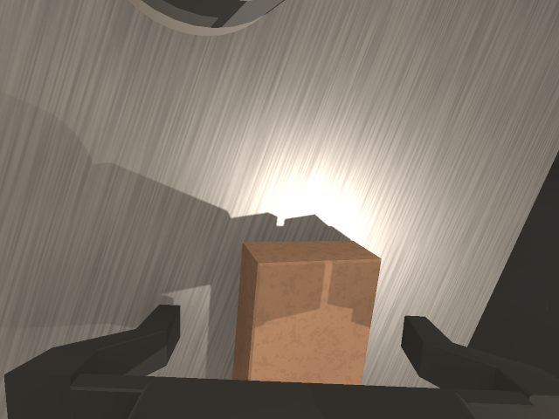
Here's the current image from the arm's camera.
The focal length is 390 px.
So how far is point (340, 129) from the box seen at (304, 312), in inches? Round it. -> 3 in
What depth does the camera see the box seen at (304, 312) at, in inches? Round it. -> 5 in
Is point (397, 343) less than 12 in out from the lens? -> yes
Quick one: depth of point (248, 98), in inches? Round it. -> 5 in
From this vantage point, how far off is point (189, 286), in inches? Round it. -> 6 in
